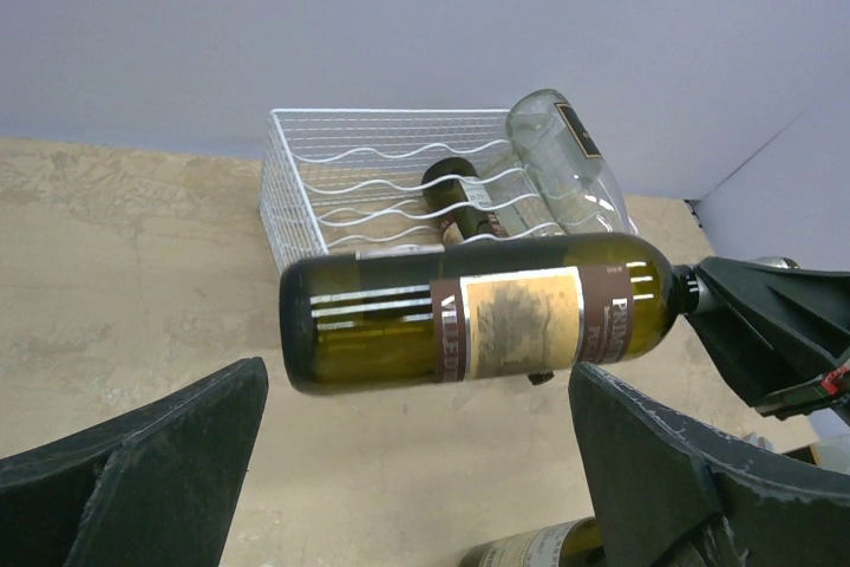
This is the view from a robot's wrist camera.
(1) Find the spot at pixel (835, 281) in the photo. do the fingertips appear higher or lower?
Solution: lower
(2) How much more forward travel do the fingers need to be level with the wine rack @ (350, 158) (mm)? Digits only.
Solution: 387
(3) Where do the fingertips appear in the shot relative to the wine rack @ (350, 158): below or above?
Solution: below
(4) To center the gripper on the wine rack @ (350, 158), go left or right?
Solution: left
